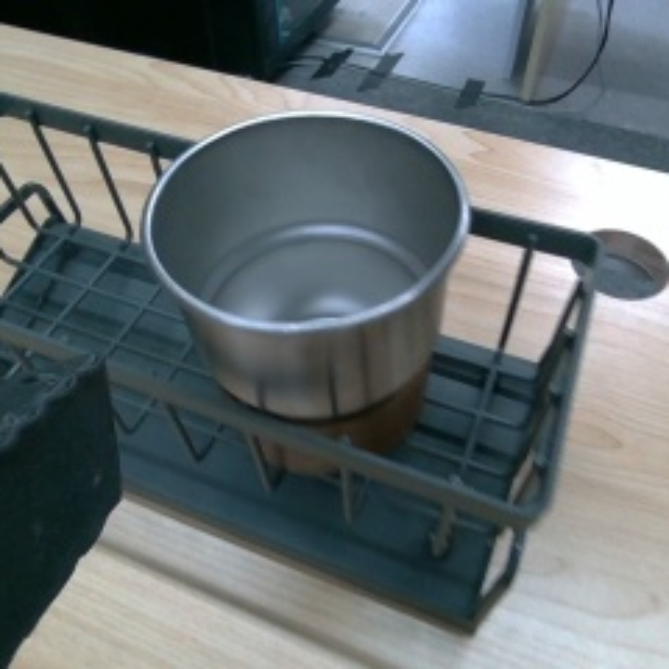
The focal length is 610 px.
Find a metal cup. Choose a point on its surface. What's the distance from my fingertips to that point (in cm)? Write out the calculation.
Where the fingertips would meet: pixel (408, 380), depth ≈ 11.2 cm
Metal cup: pixel (308, 221), depth ≈ 19.0 cm
Ahead = object depth − fingertip depth = 19.0 − 11.2 = 7.8 cm
Right of the fingertips ≈ -2.5 cm
Down from the fingertips ≈ -4.4 cm
Distance = √(ahead² + right² + down²) = √(7.8² + (-2.5)² + (-4.4)²) = 9.3 cm
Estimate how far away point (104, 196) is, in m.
0.348
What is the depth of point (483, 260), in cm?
31.0
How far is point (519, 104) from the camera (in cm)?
155.8
